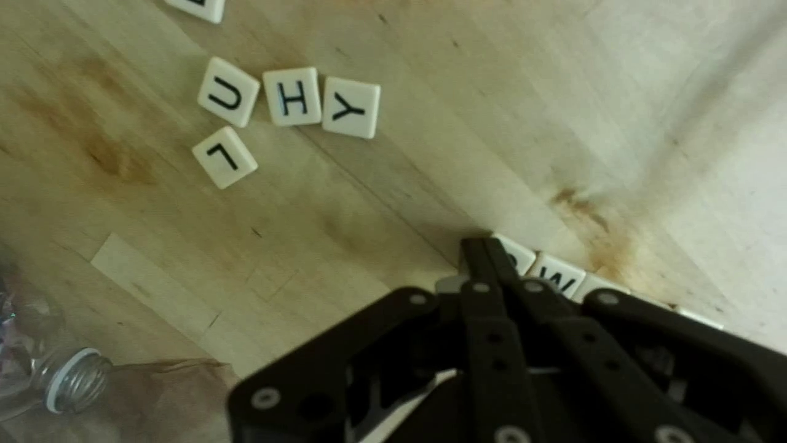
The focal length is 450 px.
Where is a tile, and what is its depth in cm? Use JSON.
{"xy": [351, 100], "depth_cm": 15.5}
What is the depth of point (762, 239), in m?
0.158
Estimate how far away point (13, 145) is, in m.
0.187
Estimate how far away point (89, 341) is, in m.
0.228
